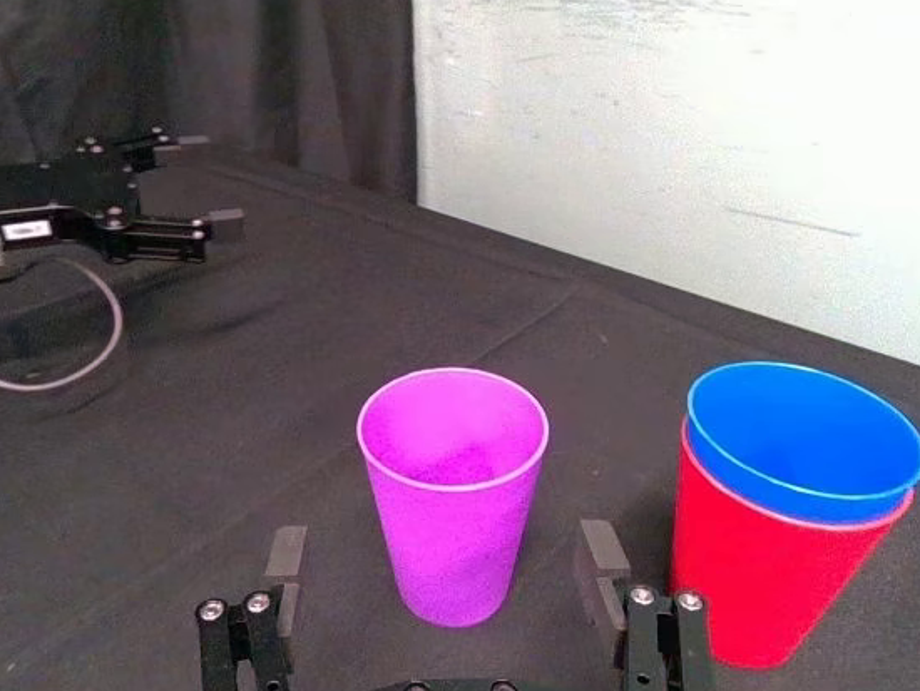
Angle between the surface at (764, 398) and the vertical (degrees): 3
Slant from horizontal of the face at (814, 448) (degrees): 90
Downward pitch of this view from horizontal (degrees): 33
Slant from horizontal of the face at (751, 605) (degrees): 83
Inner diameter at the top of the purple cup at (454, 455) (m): 0.060
